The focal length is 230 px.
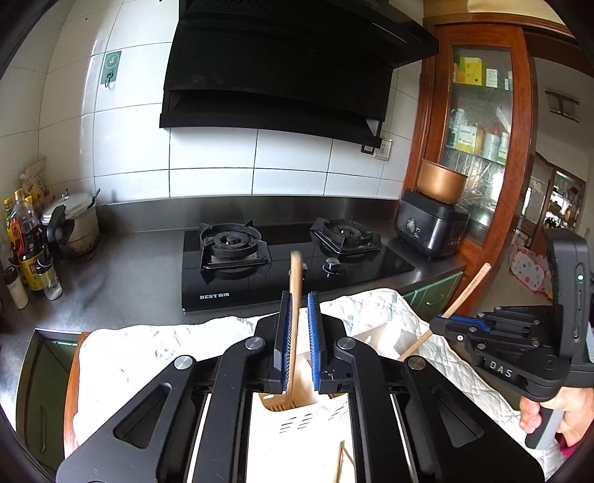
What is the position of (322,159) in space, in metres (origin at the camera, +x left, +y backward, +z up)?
(-0.097, -0.950, 0.354)

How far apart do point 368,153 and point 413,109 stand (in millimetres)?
430

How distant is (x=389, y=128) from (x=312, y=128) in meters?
0.482

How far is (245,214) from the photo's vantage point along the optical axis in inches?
35.37

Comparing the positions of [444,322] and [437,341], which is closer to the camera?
[444,322]

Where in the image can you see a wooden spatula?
[295, 316]

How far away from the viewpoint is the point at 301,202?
0.978m

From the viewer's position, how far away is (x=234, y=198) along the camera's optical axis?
2.799 ft

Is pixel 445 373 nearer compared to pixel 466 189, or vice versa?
pixel 445 373

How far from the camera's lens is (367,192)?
113.2cm

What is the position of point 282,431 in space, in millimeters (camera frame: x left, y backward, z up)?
(20, -200, -226)

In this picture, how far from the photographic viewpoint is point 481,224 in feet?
2.840

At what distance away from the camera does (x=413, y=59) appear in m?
0.627

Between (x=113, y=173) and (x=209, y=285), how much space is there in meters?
0.600

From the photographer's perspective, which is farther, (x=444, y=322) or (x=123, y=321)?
(x=123, y=321)

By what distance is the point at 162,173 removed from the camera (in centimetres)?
71.2

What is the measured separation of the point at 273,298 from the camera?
21.27 inches

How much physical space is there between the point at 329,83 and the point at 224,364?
0.916m
